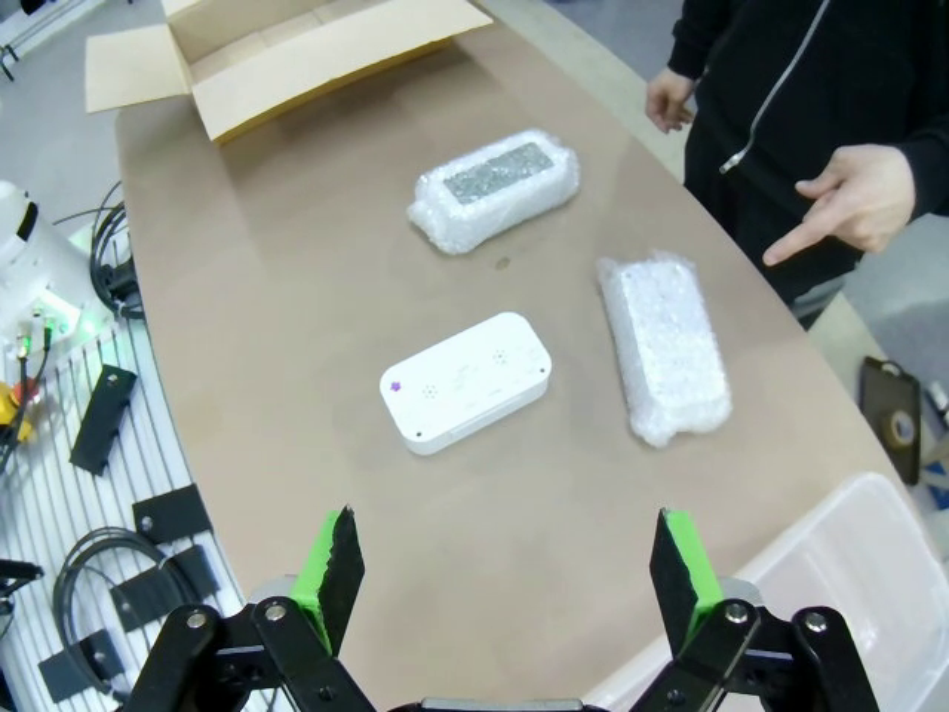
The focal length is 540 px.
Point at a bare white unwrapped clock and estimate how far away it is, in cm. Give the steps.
Pixel: (467, 380)
Opposite edges: (393, 419), (543, 344)
Size in pixels = sqrt((543 - 393)^2 + (419 - 344)^2) = 168 px
Physical size ≈ 13.6 cm
Depth = focal length * physical size / size in pixels = 540 * 13.6 / 168 = 43.7 cm
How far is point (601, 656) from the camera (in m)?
0.390
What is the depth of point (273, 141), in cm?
60.2
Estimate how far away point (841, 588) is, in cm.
40.2
